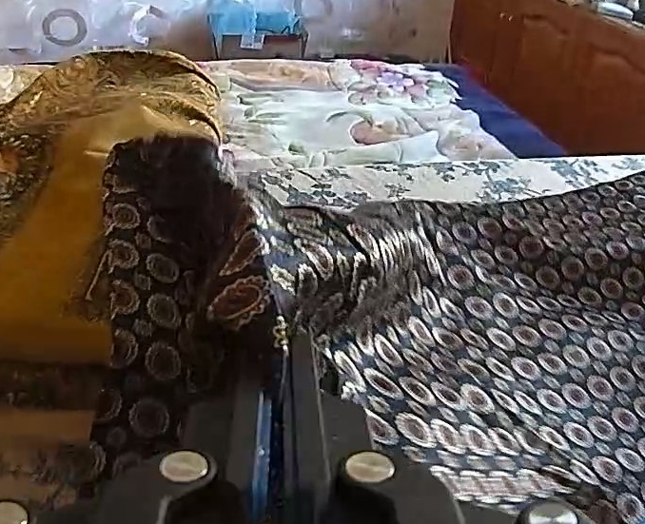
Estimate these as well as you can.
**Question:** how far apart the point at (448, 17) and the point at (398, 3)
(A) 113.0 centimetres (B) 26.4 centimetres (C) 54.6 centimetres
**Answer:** B

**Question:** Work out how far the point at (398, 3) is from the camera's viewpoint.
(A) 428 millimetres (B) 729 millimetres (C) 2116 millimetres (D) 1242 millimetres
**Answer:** C

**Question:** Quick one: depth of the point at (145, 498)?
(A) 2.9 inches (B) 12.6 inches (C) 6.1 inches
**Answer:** A

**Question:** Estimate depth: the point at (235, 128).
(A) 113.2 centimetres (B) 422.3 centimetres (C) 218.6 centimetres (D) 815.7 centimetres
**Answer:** A

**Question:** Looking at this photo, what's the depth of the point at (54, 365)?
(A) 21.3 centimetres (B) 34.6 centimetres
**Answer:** A

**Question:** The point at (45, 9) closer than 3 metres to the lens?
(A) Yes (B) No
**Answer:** A

